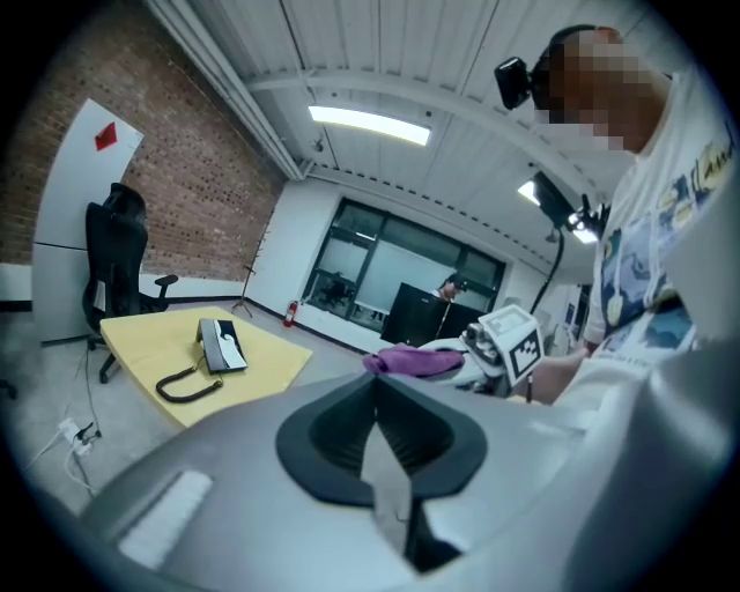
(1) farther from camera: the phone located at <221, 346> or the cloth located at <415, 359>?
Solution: The phone.
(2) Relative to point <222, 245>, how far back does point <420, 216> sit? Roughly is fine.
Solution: 0.8 meters.
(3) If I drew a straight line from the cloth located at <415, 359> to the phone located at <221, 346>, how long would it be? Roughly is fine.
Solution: 0.5 meters.
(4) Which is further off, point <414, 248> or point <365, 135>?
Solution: Point <414, 248>.
